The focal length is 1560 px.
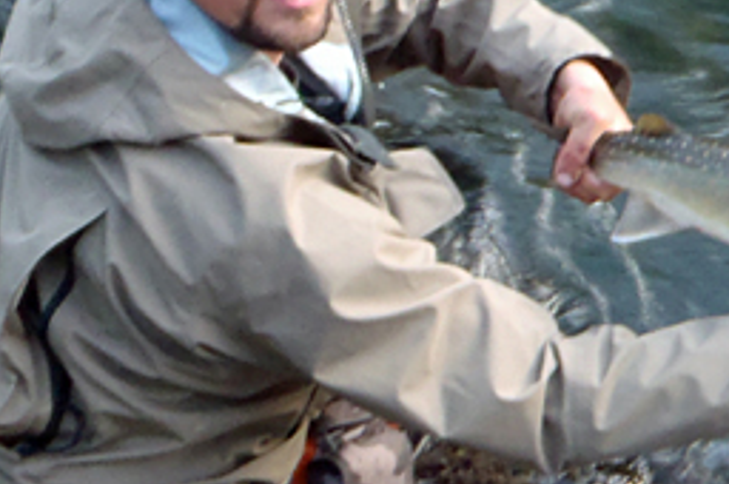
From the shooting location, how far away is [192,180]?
9.95 feet

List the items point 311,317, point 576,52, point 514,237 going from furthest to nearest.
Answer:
point 514,237, point 576,52, point 311,317

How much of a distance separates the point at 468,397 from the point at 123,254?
724mm

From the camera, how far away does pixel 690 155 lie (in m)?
4.05

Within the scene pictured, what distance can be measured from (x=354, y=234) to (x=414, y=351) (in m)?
0.26

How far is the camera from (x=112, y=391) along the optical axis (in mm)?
3229

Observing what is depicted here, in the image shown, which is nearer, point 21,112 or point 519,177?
point 21,112

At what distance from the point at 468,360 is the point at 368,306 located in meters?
0.25

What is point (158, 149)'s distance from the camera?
3078 mm

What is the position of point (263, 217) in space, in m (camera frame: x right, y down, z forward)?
(-0.19, -0.05, 2.94)

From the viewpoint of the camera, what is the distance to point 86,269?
10.2 feet

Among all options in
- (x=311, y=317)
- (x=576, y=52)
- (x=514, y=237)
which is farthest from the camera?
(x=514, y=237)

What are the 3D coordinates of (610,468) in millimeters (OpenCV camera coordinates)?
(797, 734, 5017)

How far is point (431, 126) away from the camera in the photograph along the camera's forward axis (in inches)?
294

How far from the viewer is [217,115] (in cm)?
307

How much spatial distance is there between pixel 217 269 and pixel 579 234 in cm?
386

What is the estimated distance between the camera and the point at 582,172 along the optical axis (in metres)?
4.29

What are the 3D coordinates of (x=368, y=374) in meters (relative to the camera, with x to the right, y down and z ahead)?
(0.01, 0.26, 3.04)

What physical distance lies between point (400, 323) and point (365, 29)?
1.74 meters

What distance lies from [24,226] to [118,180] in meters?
0.24

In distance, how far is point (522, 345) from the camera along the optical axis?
314 cm

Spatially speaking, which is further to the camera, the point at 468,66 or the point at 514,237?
the point at 514,237

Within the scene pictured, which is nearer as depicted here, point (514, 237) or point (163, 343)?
point (163, 343)
